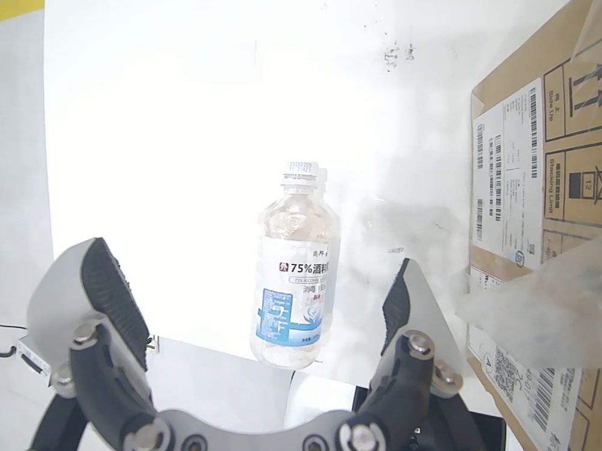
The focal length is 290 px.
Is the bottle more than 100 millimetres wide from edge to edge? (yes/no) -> no
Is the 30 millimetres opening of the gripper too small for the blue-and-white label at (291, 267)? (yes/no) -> yes
